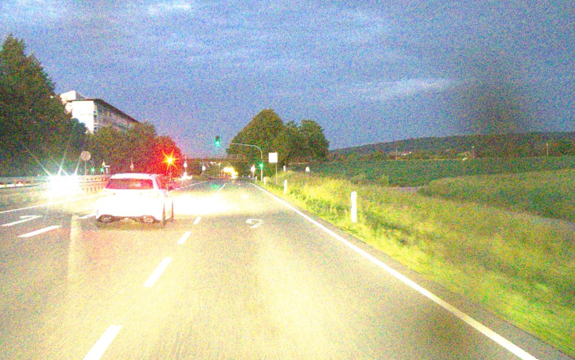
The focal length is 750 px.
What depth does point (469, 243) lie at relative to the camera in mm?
17502

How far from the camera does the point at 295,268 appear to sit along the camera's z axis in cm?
1207

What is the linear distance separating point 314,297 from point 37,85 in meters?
67.7

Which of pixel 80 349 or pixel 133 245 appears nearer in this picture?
pixel 80 349

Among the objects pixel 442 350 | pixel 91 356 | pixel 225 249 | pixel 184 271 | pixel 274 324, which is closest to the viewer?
pixel 91 356

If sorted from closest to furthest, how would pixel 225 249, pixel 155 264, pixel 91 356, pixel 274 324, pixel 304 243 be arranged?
pixel 91 356 → pixel 274 324 → pixel 155 264 → pixel 225 249 → pixel 304 243

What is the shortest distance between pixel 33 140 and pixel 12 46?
29.2ft

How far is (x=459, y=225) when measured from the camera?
73.9 ft

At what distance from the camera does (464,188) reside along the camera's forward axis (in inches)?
1597

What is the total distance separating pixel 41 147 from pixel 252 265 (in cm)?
6459

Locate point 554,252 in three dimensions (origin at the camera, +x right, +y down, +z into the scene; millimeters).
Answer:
(5373, 1394, 15425)

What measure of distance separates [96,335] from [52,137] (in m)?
69.4

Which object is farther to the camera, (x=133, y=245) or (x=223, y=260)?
(x=133, y=245)

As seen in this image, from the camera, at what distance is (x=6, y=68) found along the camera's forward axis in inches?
2780

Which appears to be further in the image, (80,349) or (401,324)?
(401,324)

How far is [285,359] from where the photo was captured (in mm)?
6132

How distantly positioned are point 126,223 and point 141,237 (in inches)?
38.6

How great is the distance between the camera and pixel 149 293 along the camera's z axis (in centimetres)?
939

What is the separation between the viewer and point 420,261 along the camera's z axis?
1294cm

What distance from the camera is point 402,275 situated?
11377 millimetres

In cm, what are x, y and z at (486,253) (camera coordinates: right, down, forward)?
(409, 144, 1565)

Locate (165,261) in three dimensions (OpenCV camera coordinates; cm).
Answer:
(-209, 132, 1277)

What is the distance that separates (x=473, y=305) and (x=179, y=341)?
3.84 metres
